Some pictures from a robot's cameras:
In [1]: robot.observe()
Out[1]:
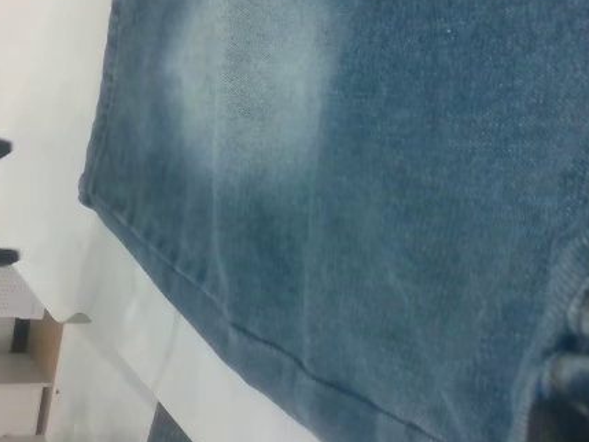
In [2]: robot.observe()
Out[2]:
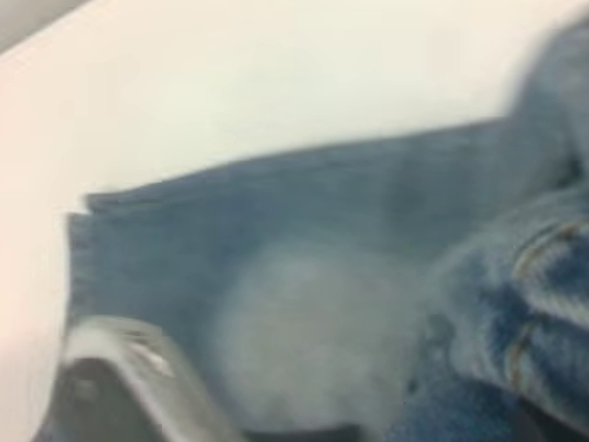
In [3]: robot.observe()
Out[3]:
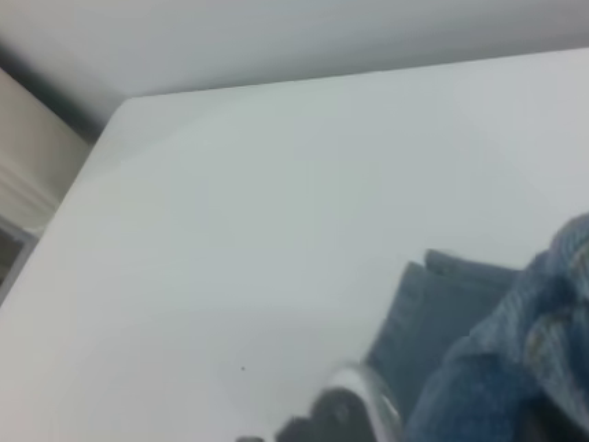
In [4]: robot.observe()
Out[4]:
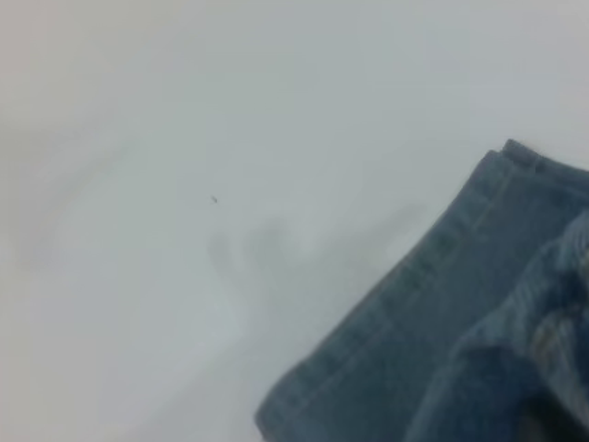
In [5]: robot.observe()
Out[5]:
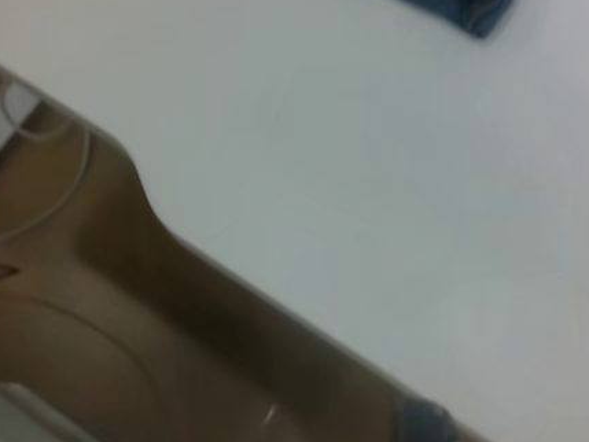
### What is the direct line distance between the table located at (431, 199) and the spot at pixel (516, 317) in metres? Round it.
0.07 metres

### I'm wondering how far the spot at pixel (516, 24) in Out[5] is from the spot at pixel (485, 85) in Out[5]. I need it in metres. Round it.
0.04 metres

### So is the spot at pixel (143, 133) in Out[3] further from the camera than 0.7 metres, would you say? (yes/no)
yes

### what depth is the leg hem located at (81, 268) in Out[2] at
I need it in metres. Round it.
0.49 metres

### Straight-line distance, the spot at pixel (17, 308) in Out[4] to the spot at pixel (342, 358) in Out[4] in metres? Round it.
0.23 metres

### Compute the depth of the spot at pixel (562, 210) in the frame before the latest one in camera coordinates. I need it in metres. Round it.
0.39 metres

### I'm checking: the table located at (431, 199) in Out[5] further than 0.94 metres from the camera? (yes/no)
no

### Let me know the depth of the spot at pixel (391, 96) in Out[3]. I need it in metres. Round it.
0.64 metres

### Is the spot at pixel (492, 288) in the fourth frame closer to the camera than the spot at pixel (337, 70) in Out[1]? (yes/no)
no

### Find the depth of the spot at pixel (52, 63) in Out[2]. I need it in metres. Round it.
0.57 metres

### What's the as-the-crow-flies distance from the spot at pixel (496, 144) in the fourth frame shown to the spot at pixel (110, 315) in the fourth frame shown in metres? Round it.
0.23 metres

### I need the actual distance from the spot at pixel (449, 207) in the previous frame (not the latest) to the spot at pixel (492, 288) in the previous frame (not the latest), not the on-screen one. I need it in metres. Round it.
0.05 metres

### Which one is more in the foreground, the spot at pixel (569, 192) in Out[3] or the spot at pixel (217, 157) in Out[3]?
the spot at pixel (569, 192) in Out[3]

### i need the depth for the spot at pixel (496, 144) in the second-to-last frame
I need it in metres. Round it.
0.43 metres

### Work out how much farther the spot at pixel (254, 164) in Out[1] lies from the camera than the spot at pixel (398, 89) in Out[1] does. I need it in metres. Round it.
0.07 metres

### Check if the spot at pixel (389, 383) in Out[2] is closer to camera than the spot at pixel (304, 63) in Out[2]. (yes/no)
yes

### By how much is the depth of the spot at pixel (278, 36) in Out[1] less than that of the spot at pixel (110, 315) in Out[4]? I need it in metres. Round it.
0.15 metres

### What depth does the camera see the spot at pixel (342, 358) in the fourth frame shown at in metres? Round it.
0.40 metres

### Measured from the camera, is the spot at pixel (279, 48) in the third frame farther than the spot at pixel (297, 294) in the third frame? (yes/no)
yes

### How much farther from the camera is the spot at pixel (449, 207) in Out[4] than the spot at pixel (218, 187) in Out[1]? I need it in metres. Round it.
0.06 metres

